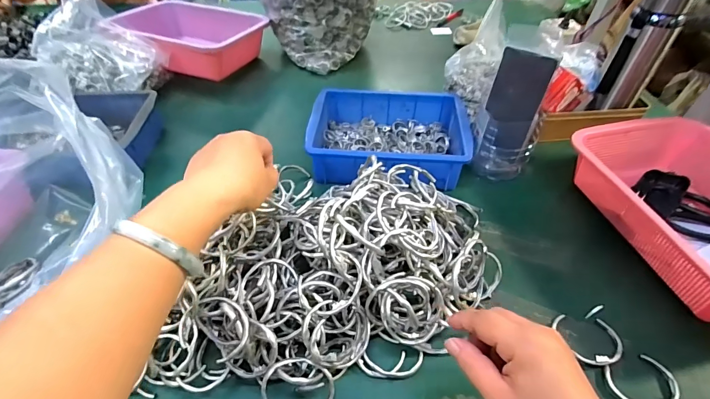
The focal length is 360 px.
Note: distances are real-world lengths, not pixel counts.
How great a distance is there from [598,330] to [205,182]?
17.14 inches

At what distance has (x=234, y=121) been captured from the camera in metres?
0.696

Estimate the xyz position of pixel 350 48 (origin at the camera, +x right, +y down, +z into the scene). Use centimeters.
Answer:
(-1.1, -34.2, 81.2)

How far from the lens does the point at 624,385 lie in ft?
1.201

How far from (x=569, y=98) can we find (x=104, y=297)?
0.659 metres

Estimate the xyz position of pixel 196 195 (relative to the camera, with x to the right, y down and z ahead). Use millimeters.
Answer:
(-120, -3, 270)

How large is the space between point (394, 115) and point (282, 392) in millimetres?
464

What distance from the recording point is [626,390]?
0.362 meters

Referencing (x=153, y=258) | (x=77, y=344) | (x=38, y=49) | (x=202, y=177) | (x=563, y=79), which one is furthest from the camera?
(x=38, y=49)

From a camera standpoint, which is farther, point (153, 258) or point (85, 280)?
point (153, 258)

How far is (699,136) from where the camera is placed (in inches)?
20.28

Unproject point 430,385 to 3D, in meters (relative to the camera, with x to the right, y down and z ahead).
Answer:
(0.077, 0.189, 0.363)

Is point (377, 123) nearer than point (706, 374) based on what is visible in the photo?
No

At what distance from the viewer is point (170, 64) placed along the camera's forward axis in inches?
28.10

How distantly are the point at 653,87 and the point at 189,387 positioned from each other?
87.56 inches

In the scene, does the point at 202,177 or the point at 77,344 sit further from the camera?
the point at 202,177

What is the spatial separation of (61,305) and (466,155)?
45.8 cm

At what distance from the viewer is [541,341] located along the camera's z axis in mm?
246

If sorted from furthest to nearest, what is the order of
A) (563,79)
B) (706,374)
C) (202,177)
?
(563,79) > (706,374) > (202,177)

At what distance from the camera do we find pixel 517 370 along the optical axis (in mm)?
242

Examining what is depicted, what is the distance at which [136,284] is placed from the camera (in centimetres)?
21.9

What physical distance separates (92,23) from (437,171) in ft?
2.327

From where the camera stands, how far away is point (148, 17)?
837mm
